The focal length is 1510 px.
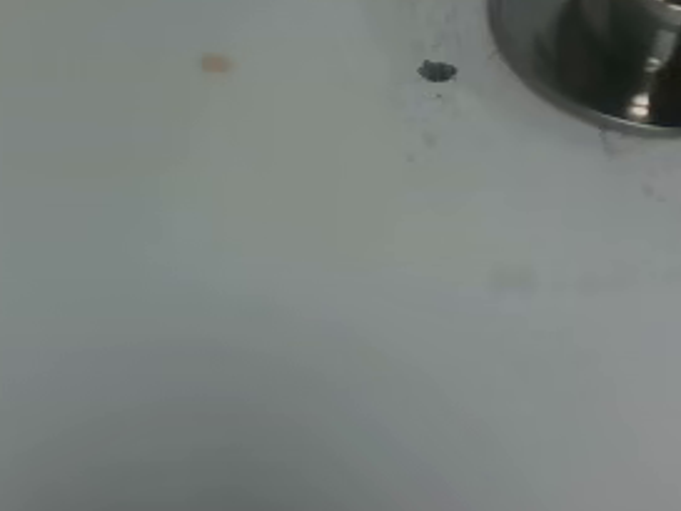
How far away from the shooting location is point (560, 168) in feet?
1.499

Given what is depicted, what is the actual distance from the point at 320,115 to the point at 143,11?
0.225ft

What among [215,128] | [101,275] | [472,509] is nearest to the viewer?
[472,509]

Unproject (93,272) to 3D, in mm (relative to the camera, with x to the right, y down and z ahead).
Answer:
(-69, 5, 421)

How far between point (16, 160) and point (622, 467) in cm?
19.0

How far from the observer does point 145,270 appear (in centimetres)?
42.4

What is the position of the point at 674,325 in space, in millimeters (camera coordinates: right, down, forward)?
(91, 19, 431)

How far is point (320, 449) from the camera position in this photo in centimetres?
39.9

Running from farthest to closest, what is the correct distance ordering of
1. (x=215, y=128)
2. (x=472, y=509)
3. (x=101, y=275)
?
(x=215, y=128) → (x=101, y=275) → (x=472, y=509)

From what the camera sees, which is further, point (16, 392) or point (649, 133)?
point (649, 133)

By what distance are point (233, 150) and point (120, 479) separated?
111 mm

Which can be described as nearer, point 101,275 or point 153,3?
point 101,275

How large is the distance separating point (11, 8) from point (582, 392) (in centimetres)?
21.1

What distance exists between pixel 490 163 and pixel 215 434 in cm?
12.1

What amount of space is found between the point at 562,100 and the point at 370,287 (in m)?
0.089

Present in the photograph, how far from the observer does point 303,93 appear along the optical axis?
46.3 centimetres

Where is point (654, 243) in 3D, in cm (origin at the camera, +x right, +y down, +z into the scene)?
(8.9, -0.4, 44.5)

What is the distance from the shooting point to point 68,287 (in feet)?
1.372

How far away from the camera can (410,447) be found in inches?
15.85

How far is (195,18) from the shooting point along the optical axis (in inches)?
18.72

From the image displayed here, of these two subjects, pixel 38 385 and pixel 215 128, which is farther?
pixel 215 128

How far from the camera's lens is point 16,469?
15.24 inches

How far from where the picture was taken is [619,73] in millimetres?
462
